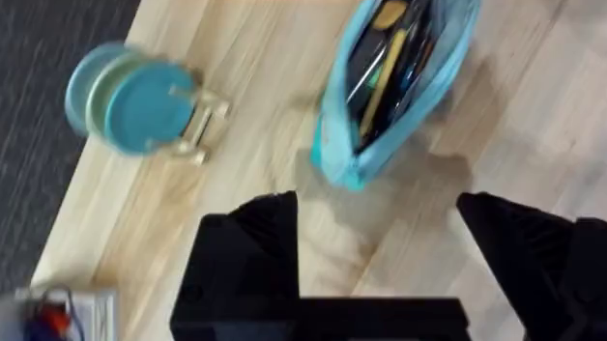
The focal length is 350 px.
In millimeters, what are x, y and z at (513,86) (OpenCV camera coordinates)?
(222, -89, 375)

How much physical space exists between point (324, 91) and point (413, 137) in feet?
0.376

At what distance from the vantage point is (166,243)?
466 mm

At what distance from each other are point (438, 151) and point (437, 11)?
14.3cm

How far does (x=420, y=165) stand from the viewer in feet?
1.306

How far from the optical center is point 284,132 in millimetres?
426

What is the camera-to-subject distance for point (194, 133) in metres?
0.441

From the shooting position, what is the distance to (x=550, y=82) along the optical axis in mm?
369

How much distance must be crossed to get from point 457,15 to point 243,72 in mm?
241

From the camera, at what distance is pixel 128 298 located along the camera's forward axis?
0.482 m

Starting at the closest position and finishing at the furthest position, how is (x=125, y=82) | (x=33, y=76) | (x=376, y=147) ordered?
1. (x=376, y=147)
2. (x=125, y=82)
3. (x=33, y=76)

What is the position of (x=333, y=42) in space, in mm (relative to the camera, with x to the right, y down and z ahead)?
(35, -148, 407)

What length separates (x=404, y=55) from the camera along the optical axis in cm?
35.8

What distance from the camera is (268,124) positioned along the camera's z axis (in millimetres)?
429

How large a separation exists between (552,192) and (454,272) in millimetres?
132

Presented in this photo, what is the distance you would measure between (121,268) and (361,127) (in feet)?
1.235

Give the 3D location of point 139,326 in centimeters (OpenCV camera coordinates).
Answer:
(-22.7, 21.7, 48.1)

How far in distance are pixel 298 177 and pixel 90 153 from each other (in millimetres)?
292

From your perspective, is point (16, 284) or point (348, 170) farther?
point (16, 284)

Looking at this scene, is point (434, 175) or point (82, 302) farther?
point (82, 302)

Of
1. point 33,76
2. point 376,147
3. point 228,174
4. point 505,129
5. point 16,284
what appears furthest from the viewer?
point 16,284

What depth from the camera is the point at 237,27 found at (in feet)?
1.404

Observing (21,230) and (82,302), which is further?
(21,230)
